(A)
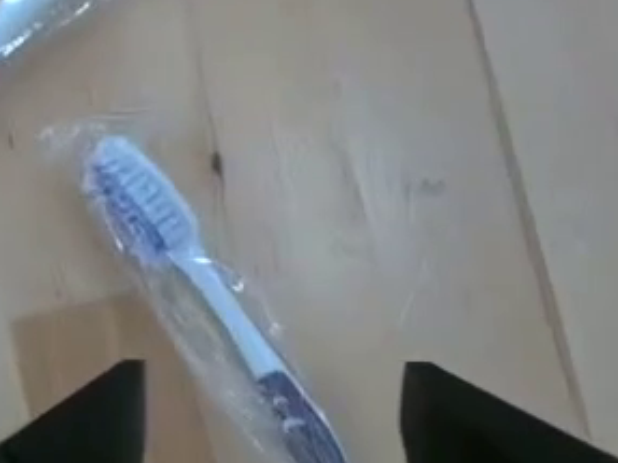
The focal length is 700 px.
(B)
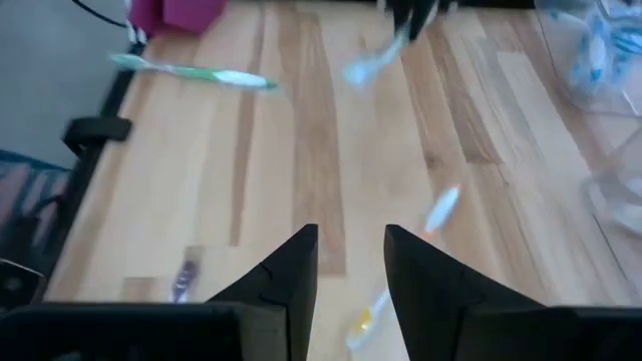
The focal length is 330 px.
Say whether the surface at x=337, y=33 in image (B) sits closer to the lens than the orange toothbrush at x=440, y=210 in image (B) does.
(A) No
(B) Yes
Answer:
(A) No
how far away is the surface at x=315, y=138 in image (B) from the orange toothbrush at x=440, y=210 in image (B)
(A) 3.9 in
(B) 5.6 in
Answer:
(B) 5.6 in
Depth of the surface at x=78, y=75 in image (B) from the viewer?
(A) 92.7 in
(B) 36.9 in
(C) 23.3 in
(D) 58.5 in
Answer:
(D) 58.5 in
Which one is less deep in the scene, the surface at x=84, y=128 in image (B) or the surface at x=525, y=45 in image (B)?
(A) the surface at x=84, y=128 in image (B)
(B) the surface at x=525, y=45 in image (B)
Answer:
(A) the surface at x=84, y=128 in image (B)
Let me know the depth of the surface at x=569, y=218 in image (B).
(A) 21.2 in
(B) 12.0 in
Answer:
(B) 12.0 in
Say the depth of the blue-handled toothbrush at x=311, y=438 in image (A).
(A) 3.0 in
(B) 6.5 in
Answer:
(B) 6.5 in
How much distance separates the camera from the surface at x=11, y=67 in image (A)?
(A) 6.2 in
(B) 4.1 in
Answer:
(A) 6.2 in
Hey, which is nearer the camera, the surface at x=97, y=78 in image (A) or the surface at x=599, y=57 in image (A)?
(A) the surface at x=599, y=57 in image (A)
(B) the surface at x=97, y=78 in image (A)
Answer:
(B) the surface at x=97, y=78 in image (A)
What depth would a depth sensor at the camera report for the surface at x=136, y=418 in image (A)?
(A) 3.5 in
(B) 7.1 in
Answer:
(A) 3.5 in
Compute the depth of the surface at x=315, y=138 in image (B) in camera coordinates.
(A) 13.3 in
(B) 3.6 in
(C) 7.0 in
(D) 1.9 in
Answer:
(A) 13.3 in
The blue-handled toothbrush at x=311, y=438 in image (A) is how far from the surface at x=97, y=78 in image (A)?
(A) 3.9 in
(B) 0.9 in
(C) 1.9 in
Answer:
(A) 3.9 in
